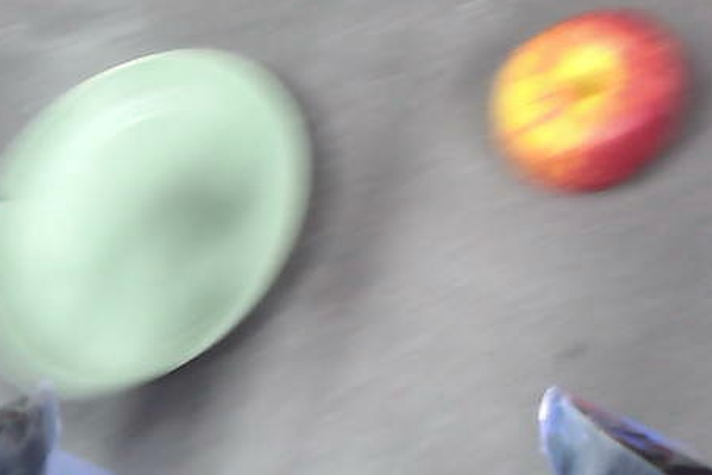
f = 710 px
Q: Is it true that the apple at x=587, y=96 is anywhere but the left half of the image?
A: Yes
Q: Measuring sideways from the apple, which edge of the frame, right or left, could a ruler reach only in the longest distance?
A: Left
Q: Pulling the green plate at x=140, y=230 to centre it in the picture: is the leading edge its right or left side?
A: Right
